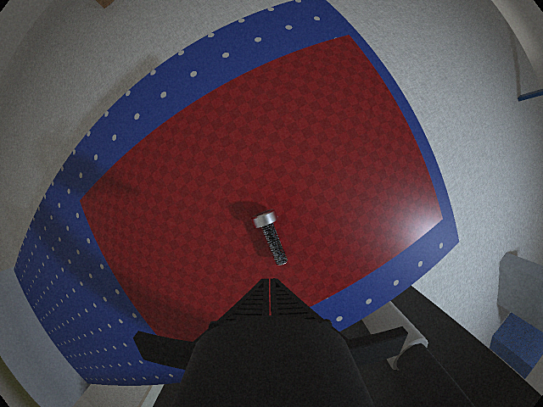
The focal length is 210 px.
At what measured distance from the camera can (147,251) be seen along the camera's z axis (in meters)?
0.263

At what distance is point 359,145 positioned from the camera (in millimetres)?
247

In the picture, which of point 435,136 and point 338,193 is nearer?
point 338,193

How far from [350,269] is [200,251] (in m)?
0.207

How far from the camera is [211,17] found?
79.0 cm

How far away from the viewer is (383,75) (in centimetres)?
23.5

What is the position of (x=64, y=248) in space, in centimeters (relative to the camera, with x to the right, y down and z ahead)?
(-43.2, 9.5, 26.7)

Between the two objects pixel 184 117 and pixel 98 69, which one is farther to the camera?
pixel 98 69

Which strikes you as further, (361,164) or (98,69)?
(98,69)

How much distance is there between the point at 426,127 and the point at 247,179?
1120 millimetres

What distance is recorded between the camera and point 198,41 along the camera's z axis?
0.232 m

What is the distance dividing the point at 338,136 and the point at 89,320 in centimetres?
61.4

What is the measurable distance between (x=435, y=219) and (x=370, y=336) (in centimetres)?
29.7

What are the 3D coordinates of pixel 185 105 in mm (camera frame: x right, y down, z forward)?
(-117, -133, 243)

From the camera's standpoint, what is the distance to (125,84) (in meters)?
0.829

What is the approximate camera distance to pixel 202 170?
0.824 ft

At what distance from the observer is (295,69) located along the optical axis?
23.7 centimetres
